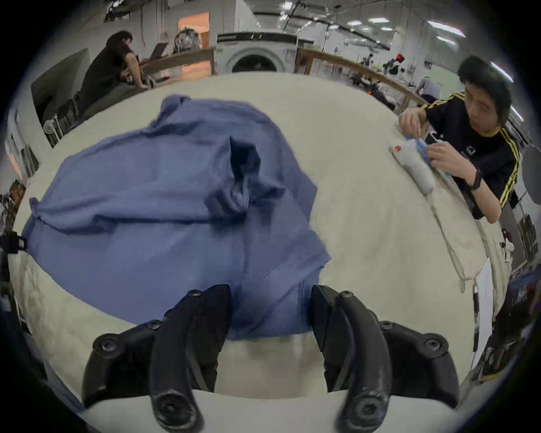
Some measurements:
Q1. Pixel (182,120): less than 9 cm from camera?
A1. no

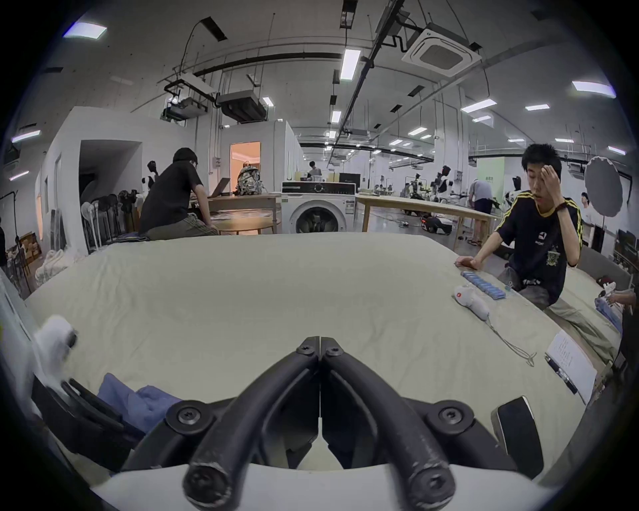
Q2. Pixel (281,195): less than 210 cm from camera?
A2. yes

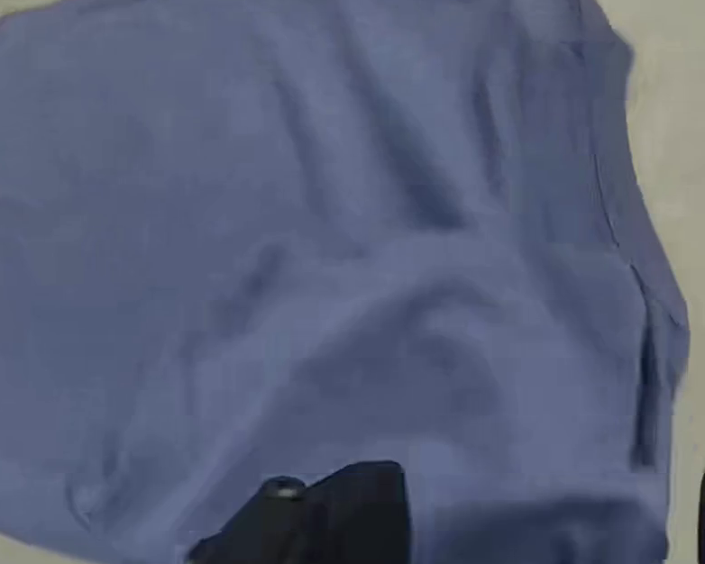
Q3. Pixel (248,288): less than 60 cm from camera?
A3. yes

